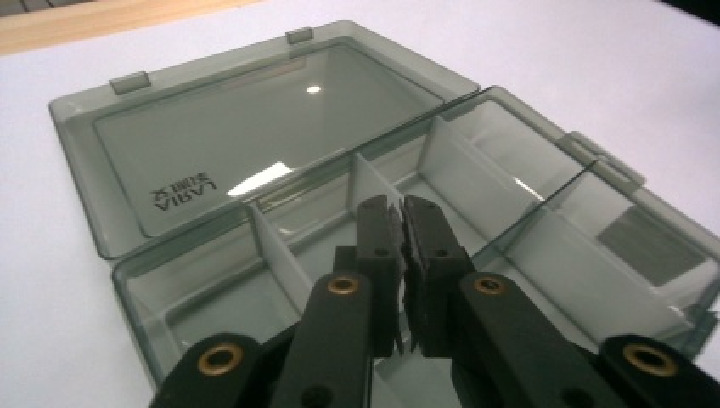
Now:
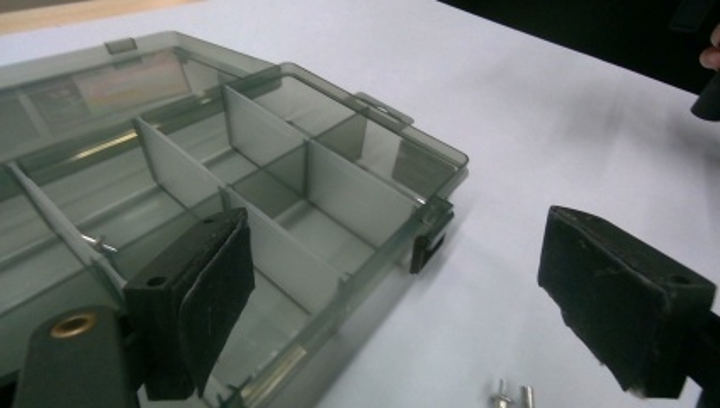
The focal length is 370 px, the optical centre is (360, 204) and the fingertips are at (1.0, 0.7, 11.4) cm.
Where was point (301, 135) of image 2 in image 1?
[527, 194]
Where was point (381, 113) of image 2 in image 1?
[606, 166]
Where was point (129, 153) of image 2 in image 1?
[335, 181]
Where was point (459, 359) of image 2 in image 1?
out of view
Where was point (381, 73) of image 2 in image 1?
[567, 89]
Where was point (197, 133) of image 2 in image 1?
[392, 159]
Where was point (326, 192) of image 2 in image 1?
[529, 252]
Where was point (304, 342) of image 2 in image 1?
out of view
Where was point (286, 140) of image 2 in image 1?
[503, 193]
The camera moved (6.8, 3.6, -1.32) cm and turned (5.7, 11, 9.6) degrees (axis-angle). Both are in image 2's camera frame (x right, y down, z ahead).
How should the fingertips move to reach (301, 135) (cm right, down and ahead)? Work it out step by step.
Match in image 1: (527, 194)
Lens distortion: small
With the camera's turn undone = (527, 194) rotated by (-5.7, -11, -9.6) degrees = (447, 210)
Shift in x = 447 - 301 = 146 px
Pixels from centre = 447 - 360 = 87 px
Depth = (focal length × move right - pixels from centre × move ahead) / shift = (370 × 6.8 - 87 × (-1.32)) / 146 = (2516 - (-114.84)) / 146 = 2630.84 / 146 = 18.0 cm
Right of the camera = (x - centre x) × depth / focal length = (301 - 360) × 18.0 / 370 = -2.9 cm
Down from the camera = (y - centre y) × depth / focal length = (135 - 204) × 18.0 / 370 = -3.4 cm
Offset = (right, down, depth) - fingertips = (-2.9, -3.4, 18.0) - (1.0, 0.7, 11.4) = (-3.9, -4.1, 6.6) cm
Is that point where the fingertips would close? no
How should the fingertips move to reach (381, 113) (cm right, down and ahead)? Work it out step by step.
Match in image 1: (606, 166)
Lens distortion: small
With the camera's turn undone = (606, 166) rotated by (-5.7, -11, -9.6) degrees = (507, 174)
Shift in x = 507 - 381 = 126 px
Pixels from centre = 507 - 360 = 147 px
Depth = (focal length × move right - pixels from centre × move ahead) / shift = (370 × 6.8 - 147 × (-1.32)) / 126 = (2516 - (-194.04)) / 126 = 2710.04 / 126 = 21.5 cm
Right of the camera = (x - centre x) × depth / focal length = (381 - 360) × 21.5 / 370 = 1.2 cm
Down from the camera = (y - centre y) × depth / focal length = (113 - 204) × 21.5 / 370 = -5.3 cm
Offset = (right, down, depth) - fingertips = (1.2, -5.3, 21.5) - (1.0, 0.7, 11.4) = (0.2, -6.0, 10.1) cm
Is that point where the fingertips would close? no
